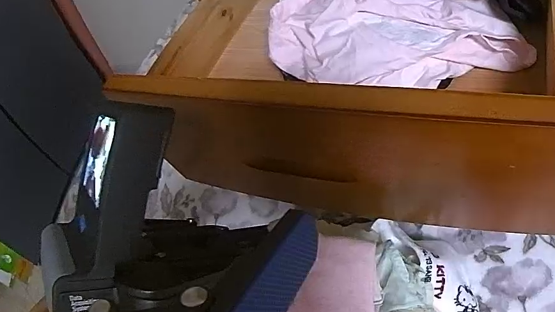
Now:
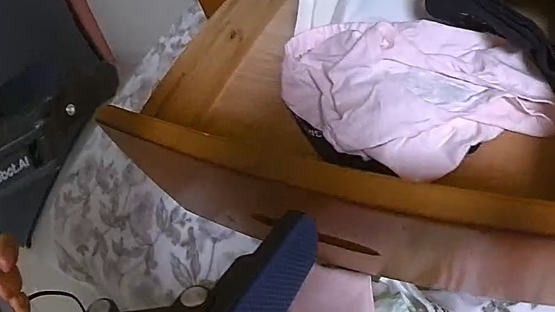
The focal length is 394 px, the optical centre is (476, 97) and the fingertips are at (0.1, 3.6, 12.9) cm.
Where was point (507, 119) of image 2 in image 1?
[475, 56]
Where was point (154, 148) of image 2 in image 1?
[156, 99]
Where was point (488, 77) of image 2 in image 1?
[455, 21]
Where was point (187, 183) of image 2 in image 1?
[186, 136]
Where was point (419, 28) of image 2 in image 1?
out of view
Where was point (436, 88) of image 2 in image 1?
[407, 33]
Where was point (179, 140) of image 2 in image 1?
[178, 86]
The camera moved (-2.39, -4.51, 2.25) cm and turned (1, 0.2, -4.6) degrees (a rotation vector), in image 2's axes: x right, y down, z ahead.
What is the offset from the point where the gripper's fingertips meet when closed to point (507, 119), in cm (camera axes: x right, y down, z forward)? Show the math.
Match in image 1: (475, 56)
Lens distortion: small
Without the rotation = (475, 56) rotated by (-1, -0.2, 4.6) degrees = (477, 63)
Shift in y = 63 - 119 = -56 px
Pixels from centre = 63 - 97 = -34 px
Depth = (focal length × move down - pixels from centre × move ahead) / shift = (394 × (-4.51) - (-34) × 2.25) / (-56) = (-1776.94 - (-76.5)) / (-56) = -1700.44 / (-56) = 30.4 cm
Right of the camera = (x - centre x) × depth / focal length = (507 - 476) × 30.4 / 394 = 2.4 cm
Down from the camera = (y - centre y) × depth / focal length = (119 - 97) × 30.4 / 394 = 1.7 cm
From the fingertips = (right, down, depth) - fingertips = (2.4, 1.7, 30.4) - (0.1, 3.6, 12.9) = (2.3, -1.9, 17.5) cm
Between the fingers? no
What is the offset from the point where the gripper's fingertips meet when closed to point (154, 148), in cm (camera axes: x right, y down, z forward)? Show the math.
Match in image 1: (156, 99)
Lens distortion: too large to triangulate
Estimated depth ≈ 18.9 cm
Right of the camera ≈ -20.9 cm
Down from the camera ≈ 3.3 cm
From the fingertips = (right, down, depth) - fingertips = (-20.9, 3.3, 18.9) - (0.1, 3.6, 12.9) = (-21.0, -0.3, 6.0) cm
Between the fingers? no
